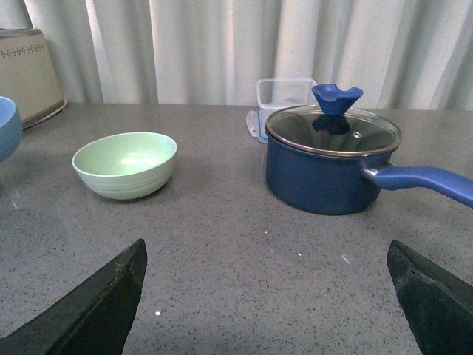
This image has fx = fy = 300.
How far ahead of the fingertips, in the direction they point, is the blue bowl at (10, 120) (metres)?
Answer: 0.260 m
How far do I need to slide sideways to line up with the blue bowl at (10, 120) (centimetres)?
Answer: left 27.9 cm
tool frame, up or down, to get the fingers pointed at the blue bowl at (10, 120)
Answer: down
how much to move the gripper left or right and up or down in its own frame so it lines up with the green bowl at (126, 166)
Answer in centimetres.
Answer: left 18.0 cm / down 13.8 cm
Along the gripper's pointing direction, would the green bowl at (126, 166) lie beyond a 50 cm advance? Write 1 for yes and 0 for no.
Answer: 0
